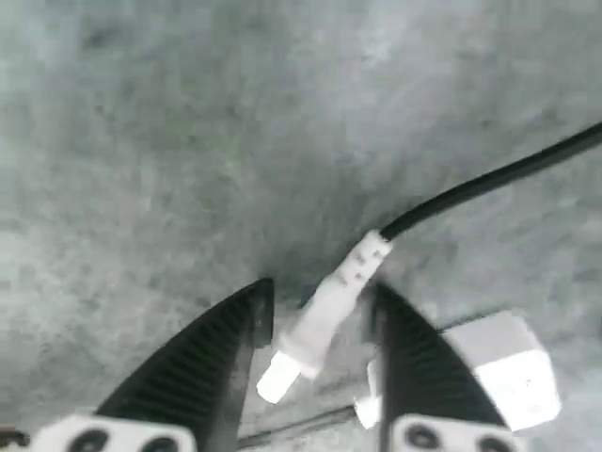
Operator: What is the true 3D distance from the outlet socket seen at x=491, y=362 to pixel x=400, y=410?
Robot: 1.9 inches
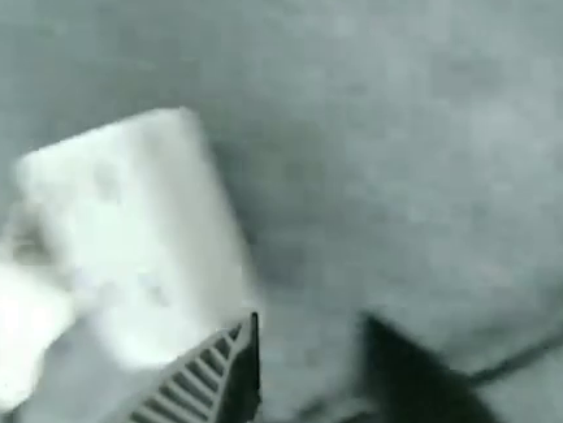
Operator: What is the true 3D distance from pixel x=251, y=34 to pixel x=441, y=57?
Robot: 1.5 inches
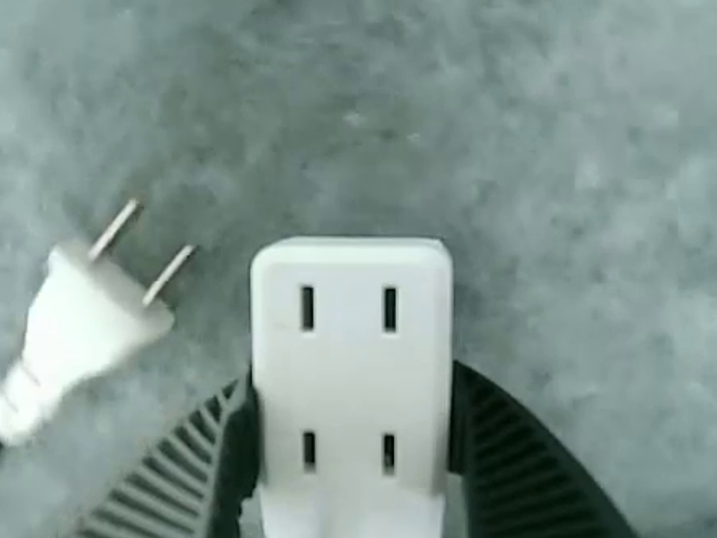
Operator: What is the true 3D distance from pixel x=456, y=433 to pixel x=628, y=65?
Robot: 2.7 inches
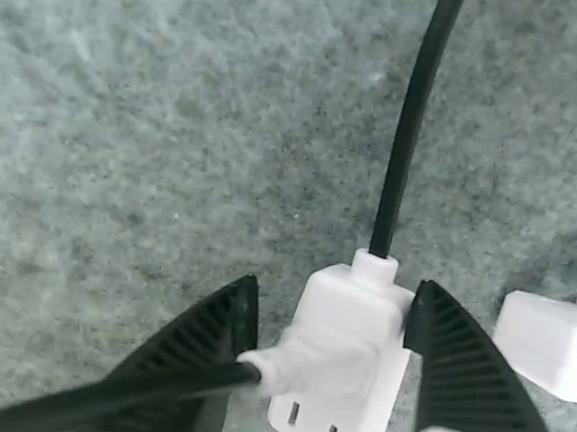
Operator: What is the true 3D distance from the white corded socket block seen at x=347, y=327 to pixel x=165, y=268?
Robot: 2.2 inches
